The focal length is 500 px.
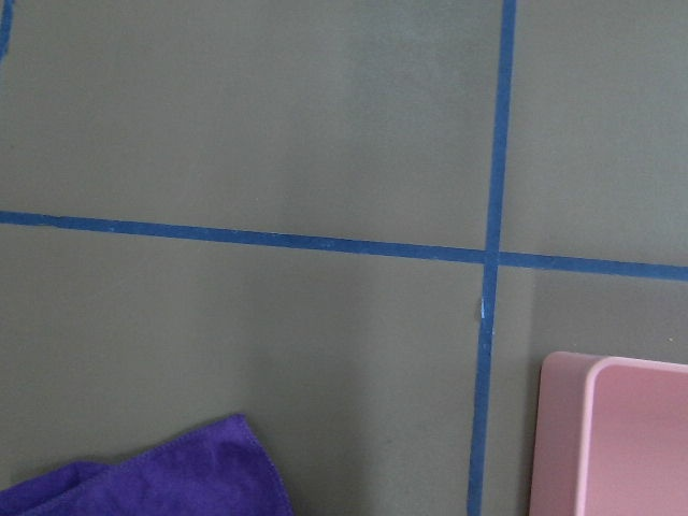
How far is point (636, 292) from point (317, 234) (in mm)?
234

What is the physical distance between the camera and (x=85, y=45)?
40.0 cm

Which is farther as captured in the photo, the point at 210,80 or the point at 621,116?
the point at 210,80

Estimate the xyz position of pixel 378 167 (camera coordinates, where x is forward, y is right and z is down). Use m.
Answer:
(0.375, 0.025, -0.067)

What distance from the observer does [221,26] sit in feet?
1.28

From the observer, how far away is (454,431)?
1.176ft

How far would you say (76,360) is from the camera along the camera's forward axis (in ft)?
1.27

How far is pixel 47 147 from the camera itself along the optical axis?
1.306ft

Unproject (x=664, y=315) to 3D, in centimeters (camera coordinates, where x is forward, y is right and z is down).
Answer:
(35.1, 22.6, 4.2)

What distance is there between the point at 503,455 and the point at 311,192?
23.7 cm

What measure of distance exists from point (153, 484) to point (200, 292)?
14.6cm

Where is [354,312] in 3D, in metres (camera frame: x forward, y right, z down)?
(0.370, 0.007, 0.042)

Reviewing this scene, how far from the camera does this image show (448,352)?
36.2 centimetres

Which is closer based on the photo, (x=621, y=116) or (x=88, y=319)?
(x=621, y=116)

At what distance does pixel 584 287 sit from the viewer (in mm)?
357

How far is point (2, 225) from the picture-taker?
39.7 centimetres

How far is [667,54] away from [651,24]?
2.5 centimetres

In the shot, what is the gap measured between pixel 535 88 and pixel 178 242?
293 millimetres

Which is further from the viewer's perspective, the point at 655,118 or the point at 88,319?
the point at 88,319

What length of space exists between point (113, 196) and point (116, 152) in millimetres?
35

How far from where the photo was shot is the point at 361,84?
37.9 centimetres
